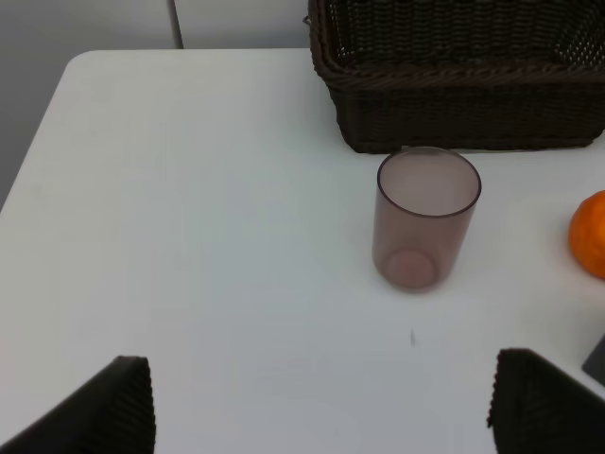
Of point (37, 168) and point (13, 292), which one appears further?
point (37, 168)

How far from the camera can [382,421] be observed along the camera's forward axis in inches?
14.70

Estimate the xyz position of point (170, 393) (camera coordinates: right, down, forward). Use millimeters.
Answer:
(-92, 109, 386)

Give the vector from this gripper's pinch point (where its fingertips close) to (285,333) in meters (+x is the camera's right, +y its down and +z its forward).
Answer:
(-0.019, 0.044, 0.292)

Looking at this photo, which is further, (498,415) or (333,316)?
(333,316)

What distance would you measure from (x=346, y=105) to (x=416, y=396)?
0.794 feet

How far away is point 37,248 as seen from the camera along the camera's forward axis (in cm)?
46.6

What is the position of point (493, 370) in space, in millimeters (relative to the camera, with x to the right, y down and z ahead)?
(128, 96, 397)

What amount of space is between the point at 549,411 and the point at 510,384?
0.049 feet

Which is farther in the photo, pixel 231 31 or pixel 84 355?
pixel 231 31

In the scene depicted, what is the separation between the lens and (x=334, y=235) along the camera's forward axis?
475mm

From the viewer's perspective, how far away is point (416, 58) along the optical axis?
0.623m

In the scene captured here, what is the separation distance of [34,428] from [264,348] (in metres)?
0.323

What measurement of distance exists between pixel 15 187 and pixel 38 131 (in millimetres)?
74

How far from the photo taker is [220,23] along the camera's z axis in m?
0.653

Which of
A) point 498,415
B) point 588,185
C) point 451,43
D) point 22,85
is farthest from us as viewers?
point 22,85

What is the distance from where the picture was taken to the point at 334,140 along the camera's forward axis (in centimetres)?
55.0

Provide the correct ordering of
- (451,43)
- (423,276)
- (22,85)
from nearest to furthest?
(423,276) → (451,43) → (22,85)

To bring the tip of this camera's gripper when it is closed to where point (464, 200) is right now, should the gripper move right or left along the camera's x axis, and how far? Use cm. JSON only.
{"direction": "right", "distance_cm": 10.3}

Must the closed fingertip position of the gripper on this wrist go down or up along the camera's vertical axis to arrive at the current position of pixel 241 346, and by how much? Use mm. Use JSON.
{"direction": "down", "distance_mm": 53}

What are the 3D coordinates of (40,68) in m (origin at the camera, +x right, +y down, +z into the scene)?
(-0.320, -0.194, 0.693)

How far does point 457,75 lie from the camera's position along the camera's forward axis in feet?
1.496

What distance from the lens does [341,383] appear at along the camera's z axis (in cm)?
39.1

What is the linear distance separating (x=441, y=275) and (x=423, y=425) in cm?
10.9

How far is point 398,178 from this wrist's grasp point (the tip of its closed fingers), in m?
0.290

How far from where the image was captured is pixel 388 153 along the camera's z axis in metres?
0.538

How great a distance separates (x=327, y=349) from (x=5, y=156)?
609mm
